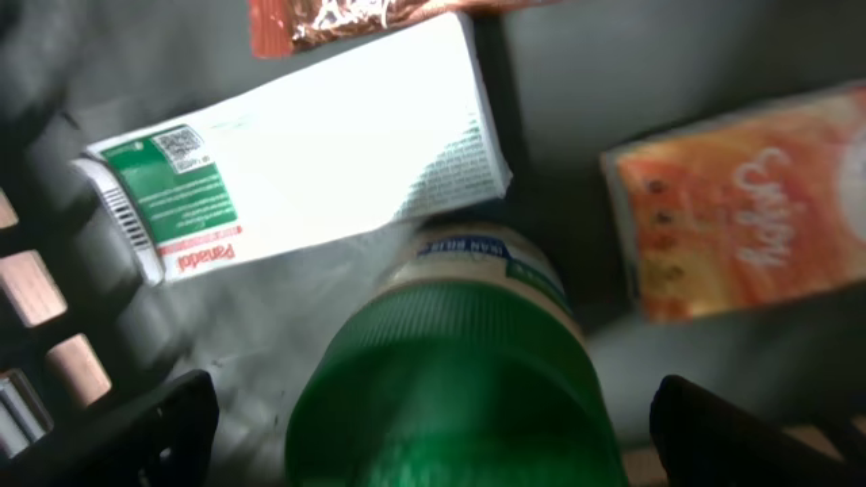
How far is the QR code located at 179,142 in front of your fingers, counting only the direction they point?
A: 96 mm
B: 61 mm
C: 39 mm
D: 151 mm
B
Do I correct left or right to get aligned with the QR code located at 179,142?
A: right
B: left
B
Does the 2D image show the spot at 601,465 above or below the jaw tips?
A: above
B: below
B
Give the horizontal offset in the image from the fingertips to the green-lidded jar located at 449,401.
3 mm to the right
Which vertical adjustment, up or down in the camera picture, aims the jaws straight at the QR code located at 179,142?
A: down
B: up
B
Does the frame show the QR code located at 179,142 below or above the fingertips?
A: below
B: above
B
